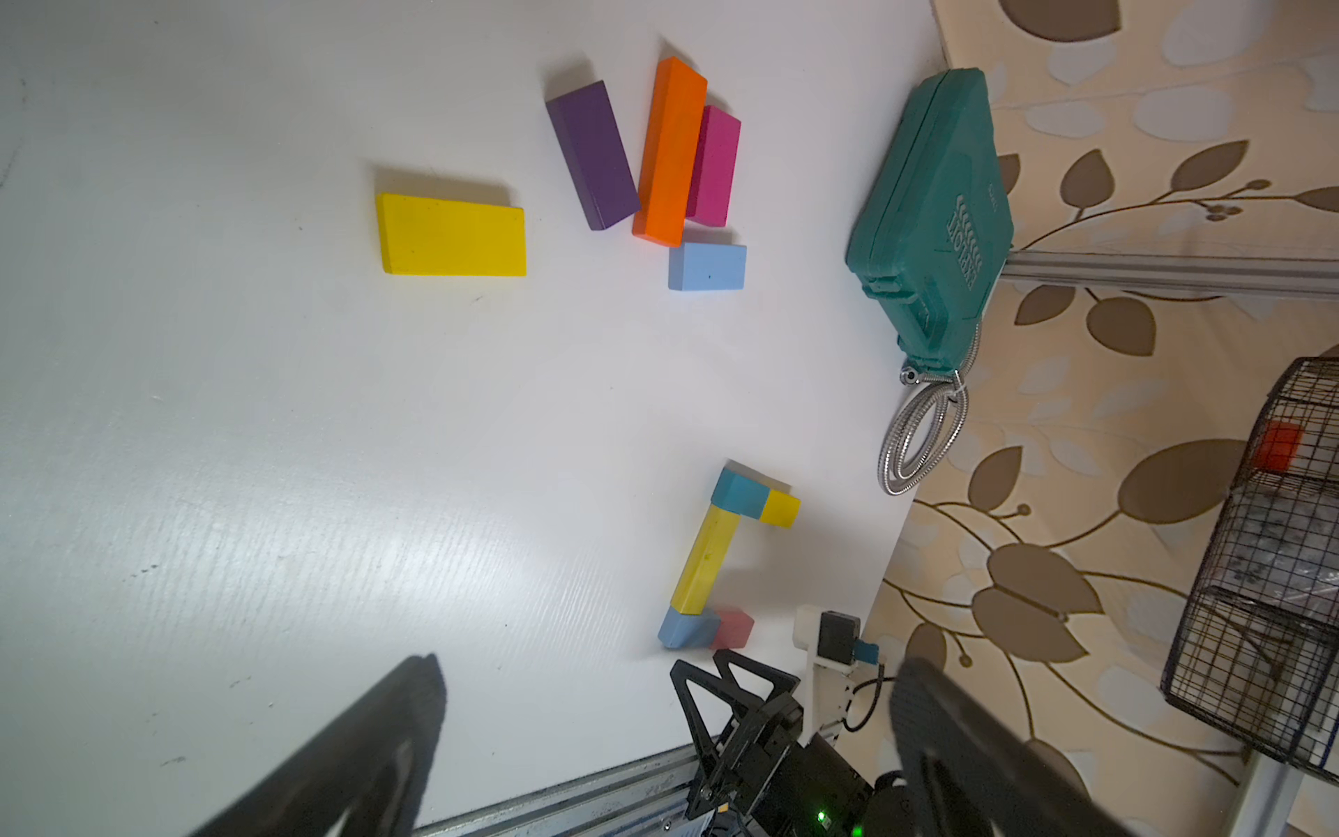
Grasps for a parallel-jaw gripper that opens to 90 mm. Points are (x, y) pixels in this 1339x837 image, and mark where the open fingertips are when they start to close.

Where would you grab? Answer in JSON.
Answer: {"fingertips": [[552, 177], [628, 146]]}

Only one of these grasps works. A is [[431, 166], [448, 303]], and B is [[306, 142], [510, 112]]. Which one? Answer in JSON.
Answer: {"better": "A", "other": "misses"}

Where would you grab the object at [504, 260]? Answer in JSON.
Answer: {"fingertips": [[447, 174], [458, 297]]}

